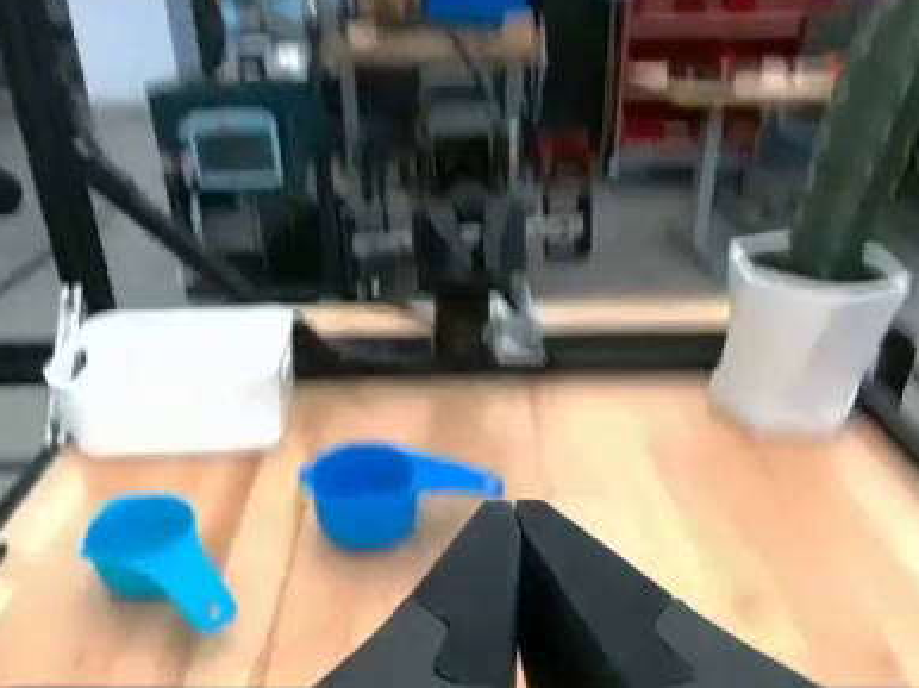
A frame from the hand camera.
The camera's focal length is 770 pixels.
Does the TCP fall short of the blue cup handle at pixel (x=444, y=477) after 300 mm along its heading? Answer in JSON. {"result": true}
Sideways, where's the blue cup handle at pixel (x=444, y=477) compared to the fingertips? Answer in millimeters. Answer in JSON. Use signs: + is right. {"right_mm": -6}
